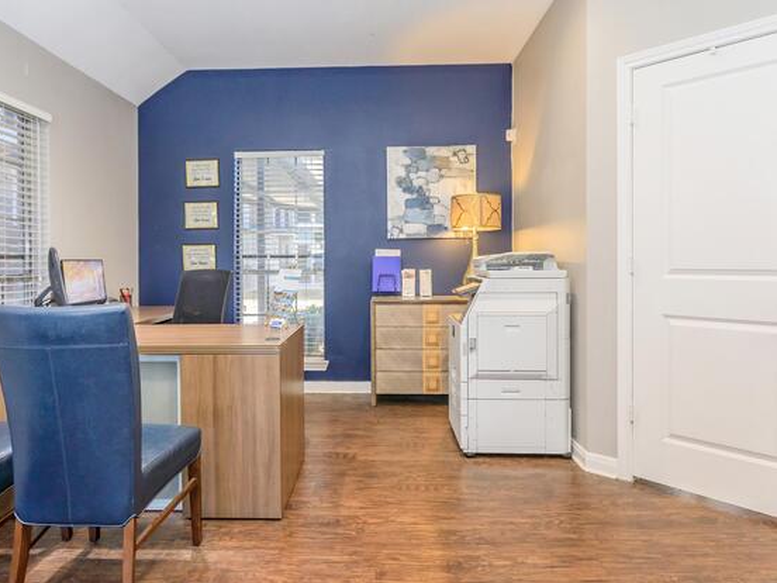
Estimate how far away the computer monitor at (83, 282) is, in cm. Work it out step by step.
Endpoints: (63, 282), (105, 282)
Physical span ≈ 28.2 cm
Span in pixels = 105 - 63 = 42 px
Focal length ≈ 550 px
Distance = focal length * physical span / span in pixels = 550 * 28.2 / 42 = 369.3 cm
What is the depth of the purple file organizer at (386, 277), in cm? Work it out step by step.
Endpoints: (386, 256), (386, 294)
Physical span ≈ 33.1 cm
Span in pixels = 294 - 256 = 38 px
Distance = focal length * physical span / span in pixels = 550 * 33.1 / 38 = 479.1 cm
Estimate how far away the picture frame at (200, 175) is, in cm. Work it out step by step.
Endpoints: (185, 173), (219, 173)
Physical span ≈ 31.3 cm
Span in pixels = 219 - 185 = 34 px
Distance = focal length * physical span / span in pixels = 550 * 31.3 / 34 = 506.3 cm
